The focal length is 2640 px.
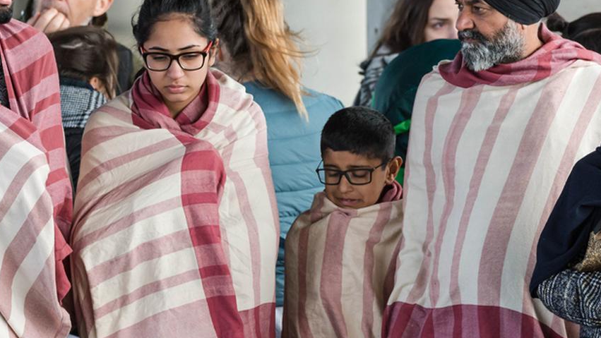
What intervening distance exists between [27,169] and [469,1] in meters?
1.22

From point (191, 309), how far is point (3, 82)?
78 centimetres

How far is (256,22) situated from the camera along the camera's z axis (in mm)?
8278

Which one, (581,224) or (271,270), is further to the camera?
(271,270)

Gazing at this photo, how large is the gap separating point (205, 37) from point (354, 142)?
558mm

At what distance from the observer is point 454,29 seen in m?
9.59

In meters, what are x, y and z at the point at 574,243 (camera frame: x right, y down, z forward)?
(0.62, 0.17, 6.02)

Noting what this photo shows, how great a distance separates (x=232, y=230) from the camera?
23.3 feet

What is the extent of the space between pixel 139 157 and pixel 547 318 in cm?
123

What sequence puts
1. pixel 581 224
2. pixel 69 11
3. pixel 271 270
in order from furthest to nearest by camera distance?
1. pixel 69 11
2. pixel 271 270
3. pixel 581 224

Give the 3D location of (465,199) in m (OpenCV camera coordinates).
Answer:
(0.42, 0.08, 6.74)

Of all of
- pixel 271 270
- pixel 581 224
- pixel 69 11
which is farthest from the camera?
pixel 69 11

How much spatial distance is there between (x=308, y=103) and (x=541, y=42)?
62.7 inches

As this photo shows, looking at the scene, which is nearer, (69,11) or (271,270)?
(271,270)

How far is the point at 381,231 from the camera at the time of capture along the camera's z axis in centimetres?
738

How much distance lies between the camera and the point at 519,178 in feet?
21.8

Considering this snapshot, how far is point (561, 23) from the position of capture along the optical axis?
30.8 feet

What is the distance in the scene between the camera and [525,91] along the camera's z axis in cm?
673

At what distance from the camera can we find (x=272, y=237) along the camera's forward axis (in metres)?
7.29

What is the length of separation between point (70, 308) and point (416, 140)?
3.38 ft

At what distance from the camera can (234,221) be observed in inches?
281

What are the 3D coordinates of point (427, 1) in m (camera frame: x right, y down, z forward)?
(0.46, -0.61, 9.52)
